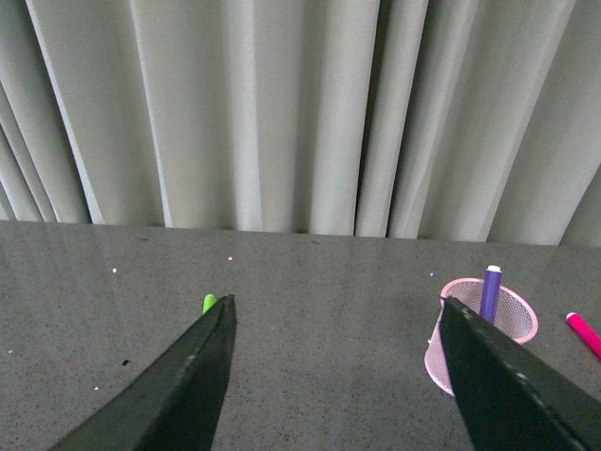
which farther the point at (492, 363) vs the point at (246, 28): the point at (246, 28)
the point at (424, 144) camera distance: 0.568 m
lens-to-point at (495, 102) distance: 0.560 m
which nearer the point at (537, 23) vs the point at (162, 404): the point at (162, 404)
